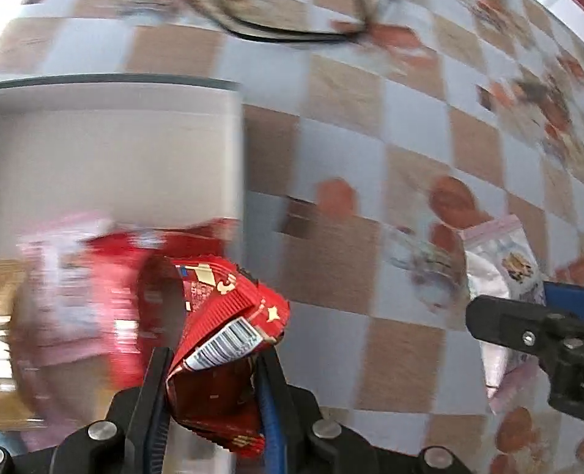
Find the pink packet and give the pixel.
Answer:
(500, 264)

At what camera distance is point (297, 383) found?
21.2 cm

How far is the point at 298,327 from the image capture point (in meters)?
0.220

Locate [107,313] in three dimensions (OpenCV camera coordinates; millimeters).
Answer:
(-87, 36, 160)

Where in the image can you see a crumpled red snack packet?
[222,331]

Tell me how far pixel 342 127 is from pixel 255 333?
0.655 feet

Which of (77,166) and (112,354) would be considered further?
(77,166)

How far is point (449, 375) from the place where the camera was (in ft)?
0.796

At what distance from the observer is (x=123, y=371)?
0.155 meters

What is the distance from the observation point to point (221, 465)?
0.530 feet

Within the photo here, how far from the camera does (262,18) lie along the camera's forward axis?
0.265 metres

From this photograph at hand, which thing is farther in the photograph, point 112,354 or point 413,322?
point 413,322

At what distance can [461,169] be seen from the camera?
0.283m

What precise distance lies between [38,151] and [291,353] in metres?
0.203

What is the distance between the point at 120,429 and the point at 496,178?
1.077ft

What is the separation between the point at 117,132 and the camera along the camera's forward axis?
0.694ft

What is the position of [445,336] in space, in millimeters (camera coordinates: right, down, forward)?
(112, 67, 247)

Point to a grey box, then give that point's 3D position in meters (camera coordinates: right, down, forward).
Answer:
(75, 154), at (-0.131, -0.054, 0.201)

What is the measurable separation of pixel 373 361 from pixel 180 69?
234 mm
